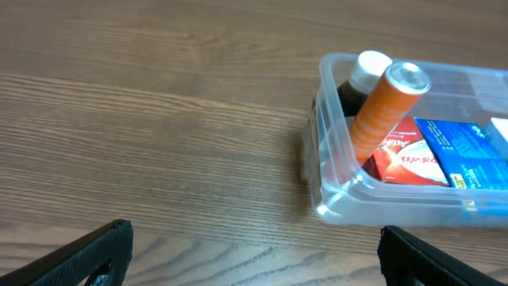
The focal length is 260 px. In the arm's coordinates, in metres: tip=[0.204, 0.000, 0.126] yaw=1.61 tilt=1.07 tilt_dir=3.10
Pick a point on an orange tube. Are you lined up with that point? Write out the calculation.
Orange tube: at (380, 119)
Going straight down, the gripper lands at: (227, 280)
Gap right in the picture ≈ 0.090 m
Gap up in the picture ≈ 0.088 m
Picture right, in the arm's axes = (cos(yaw), sin(yaw)) = (cos(1.61), sin(1.61)) = (-0.039, 0.999)
Picture up, in the arm's axes = (-sin(yaw), cos(yaw)) = (-0.999, -0.039)
Move = gap right * picture right + gap up * picture up = 0.090 * (-0.039, 0.999) + 0.088 * (-0.999, -0.039) = (-0.091, 0.086) m
New position = tip + move = (0.204, 0.000) + (-0.091, 0.086) = (0.113, 0.086) m
Distance to move = sqrt((-0.091)^2 + 0.086^2) = 0.125 m
Lined up (within 0.02 m)? 0.125 >= 0.02, so no
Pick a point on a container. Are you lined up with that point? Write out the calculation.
Container: at (341, 199)
Going straight down, the gripper lands at: (227, 280)
Gap right in the picture ≈ 0.083 m
Gap up in the picture ≈ 0.054 m
Picture right, in the arm's axes = (cos(yaw), sin(yaw)) = (cos(1.61), sin(1.61)) = (-0.039, 0.999)
Picture up, in the arm's axes = (-sin(yaw), cos(yaw)) = (-0.999, -0.039)
Move = gap right * picture right + gap up * picture up = 0.083 * (-0.039, 0.999) + 0.054 * (-0.999, -0.039) = (-0.057, 0.081) m
New position = tip + move = (0.204, 0.000) + (-0.057, 0.081) = (0.147, 0.081) m
Distance to move = sqrt((-0.057)^2 + 0.081^2) = 0.099 m
Lined up (within 0.02 m)? 0.099 >= 0.02, so no
